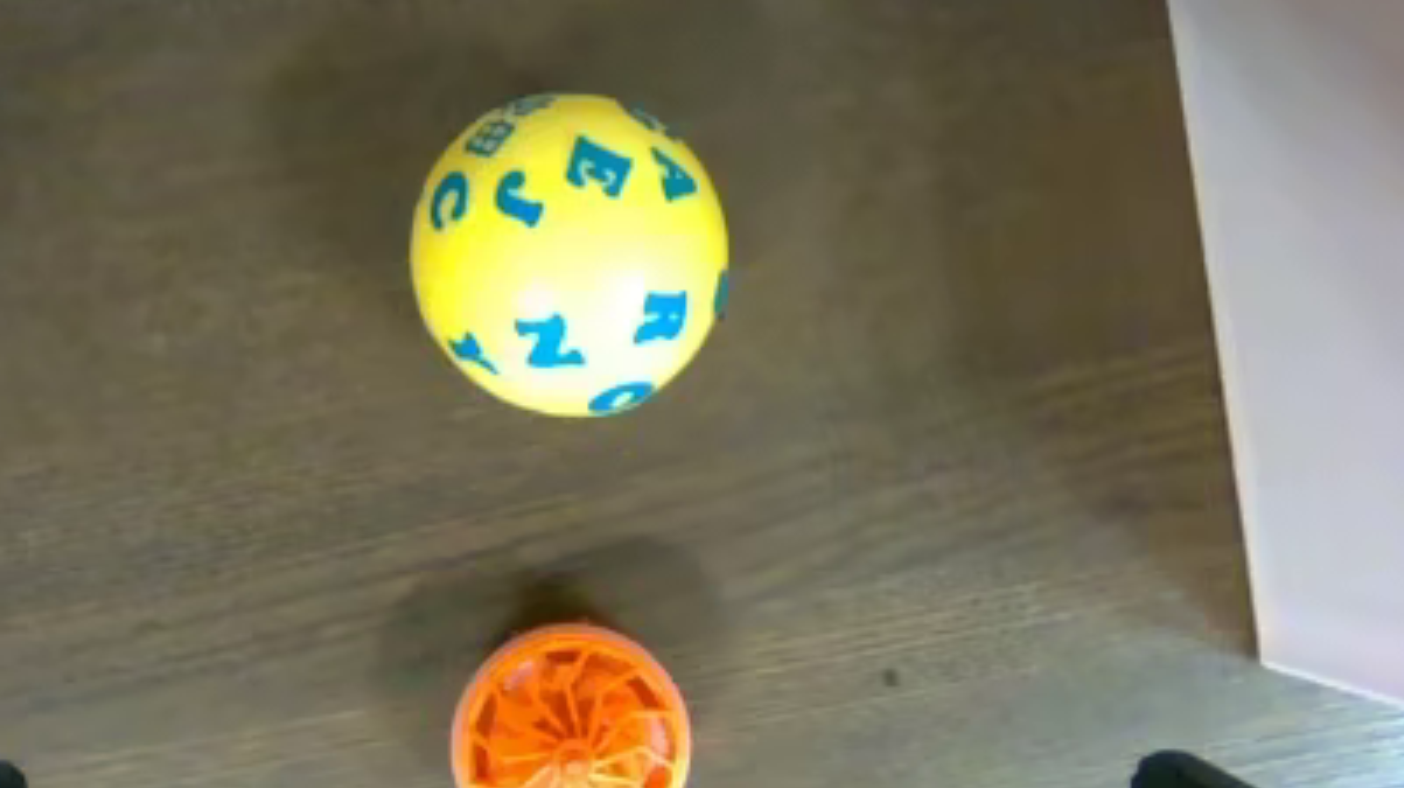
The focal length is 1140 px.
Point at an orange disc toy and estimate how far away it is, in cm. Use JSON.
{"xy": [572, 740], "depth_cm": 24.1}
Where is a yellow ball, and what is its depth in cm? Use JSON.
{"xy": [568, 250], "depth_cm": 21.1}
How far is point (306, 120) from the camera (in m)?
0.274
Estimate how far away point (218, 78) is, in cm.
27.4
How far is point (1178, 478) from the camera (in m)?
0.278
